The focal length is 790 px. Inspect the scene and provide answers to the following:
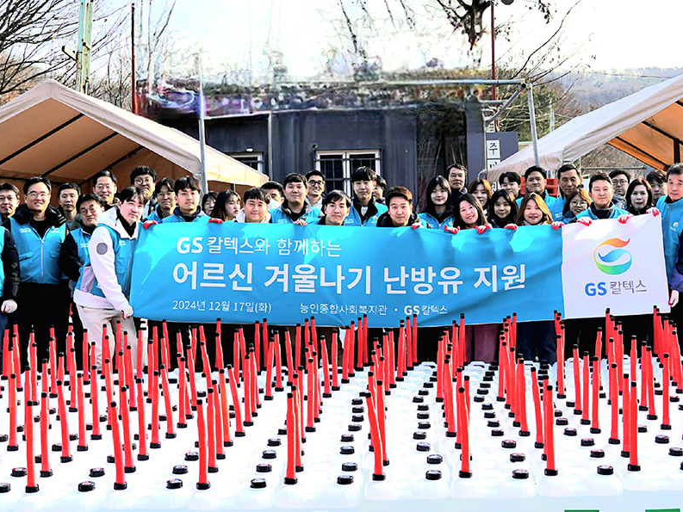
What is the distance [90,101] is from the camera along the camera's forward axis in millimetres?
9066

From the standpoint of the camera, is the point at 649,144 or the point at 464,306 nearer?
the point at 464,306

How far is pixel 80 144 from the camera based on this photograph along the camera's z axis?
472 inches

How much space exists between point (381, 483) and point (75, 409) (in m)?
1.85

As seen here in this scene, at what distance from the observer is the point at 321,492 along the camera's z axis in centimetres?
279

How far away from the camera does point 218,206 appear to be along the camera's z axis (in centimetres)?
678

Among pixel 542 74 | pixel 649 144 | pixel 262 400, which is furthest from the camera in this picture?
pixel 542 74

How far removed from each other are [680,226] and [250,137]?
11814 mm

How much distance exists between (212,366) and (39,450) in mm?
2575

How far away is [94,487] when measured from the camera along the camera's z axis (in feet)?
9.45

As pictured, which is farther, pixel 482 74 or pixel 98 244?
pixel 482 74

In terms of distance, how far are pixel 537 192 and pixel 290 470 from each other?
5.44 m

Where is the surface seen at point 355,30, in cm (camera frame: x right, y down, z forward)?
(33, -538, 1888)

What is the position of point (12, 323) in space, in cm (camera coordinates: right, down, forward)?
(-272, 56, 670)

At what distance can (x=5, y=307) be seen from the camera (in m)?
6.20

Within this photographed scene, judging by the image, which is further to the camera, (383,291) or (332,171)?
(332,171)

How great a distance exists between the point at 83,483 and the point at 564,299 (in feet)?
13.4

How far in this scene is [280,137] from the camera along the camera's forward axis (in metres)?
16.6

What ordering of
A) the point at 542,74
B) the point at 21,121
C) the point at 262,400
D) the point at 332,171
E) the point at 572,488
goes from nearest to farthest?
the point at 572,488 → the point at 262,400 → the point at 21,121 → the point at 332,171 → the point at 542,74

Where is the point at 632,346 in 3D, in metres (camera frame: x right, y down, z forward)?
(1.47, 0.46, 3.93)

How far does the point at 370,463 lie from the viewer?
9.92 ft

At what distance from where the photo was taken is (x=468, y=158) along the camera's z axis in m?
16.3

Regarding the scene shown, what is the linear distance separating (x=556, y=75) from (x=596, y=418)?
28.3 metres
